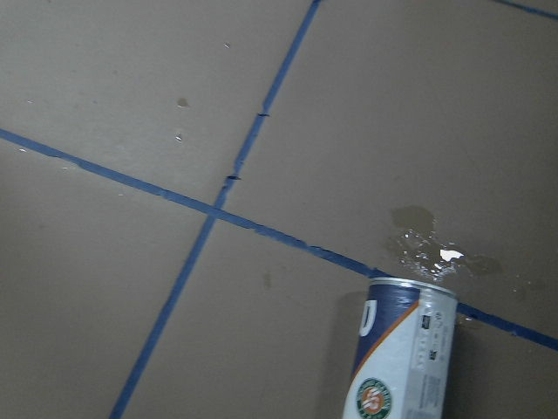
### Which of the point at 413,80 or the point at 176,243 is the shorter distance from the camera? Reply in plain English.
It's the point at 176,243.

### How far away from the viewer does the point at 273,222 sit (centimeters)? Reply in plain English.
41.8 cm, roughly.

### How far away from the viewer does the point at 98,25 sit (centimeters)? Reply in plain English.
The depth is 50.5 cm.

